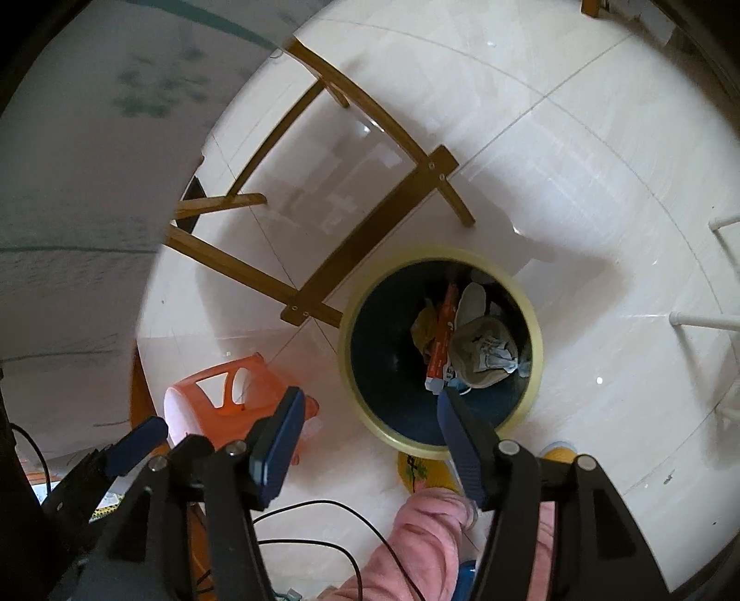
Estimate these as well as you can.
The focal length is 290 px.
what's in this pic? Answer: A top-down view of a dark trash bin with a yellowish rim on a shiny tiled floor, with some rubbish inside and gripper jaws in the foreground.
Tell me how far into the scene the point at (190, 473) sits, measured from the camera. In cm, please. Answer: approx. 6.8 cm
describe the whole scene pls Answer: A round bin with some trash in it sits on a pale, glossy tiled floor, next to a wooden frame with crossed legs and an orange plastic item. Pale patterned fabric hangs at the upper left, and white legs of some furniture show on the right. Someone in pink pants and yellow footwear is standing at the bottom, near the black gripper jaws and some cables.
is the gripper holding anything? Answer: No, nothing in the jaws.
